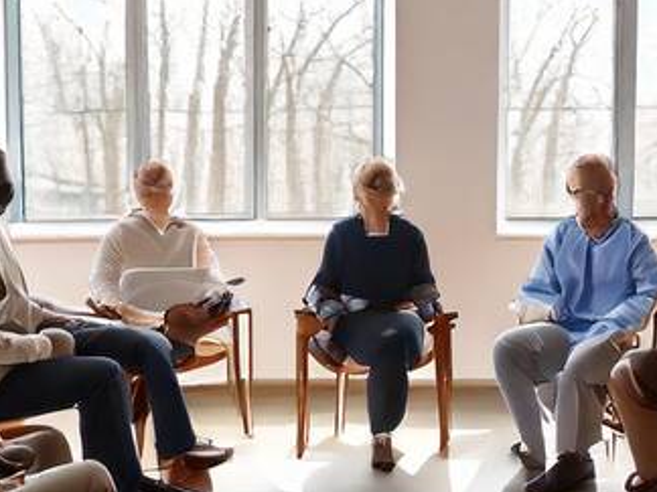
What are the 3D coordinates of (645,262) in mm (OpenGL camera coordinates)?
(1253, -62, -4019)

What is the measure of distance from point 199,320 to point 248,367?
0.90 meters

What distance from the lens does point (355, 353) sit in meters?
4.34

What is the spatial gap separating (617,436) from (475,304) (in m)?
1.30

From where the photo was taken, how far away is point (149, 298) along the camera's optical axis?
4567mm

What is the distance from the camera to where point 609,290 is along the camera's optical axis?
4108mm

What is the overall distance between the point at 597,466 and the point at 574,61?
279 cm

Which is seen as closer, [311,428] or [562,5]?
[311,428]

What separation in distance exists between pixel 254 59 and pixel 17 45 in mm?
1467

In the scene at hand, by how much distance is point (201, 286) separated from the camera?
460 centimetres

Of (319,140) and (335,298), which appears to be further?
(319,140)

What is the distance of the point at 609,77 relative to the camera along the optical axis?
6134mm

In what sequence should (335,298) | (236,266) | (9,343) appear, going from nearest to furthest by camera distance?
(9,343), (335,298), (236,266)

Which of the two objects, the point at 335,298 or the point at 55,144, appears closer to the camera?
the point at 335,298

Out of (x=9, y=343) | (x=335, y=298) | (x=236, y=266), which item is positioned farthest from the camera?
(x=236, y=266)

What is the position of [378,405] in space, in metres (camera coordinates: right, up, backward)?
(0.21, -0.67, -4.30)

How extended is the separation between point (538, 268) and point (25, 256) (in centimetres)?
292

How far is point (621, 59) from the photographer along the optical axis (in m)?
6.10

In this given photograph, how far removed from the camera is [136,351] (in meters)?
3.94

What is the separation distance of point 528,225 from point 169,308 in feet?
8.59

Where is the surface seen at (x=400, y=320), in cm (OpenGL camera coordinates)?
(31, -32, -435)

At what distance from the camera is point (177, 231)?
471 cm

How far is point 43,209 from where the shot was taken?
6368mm
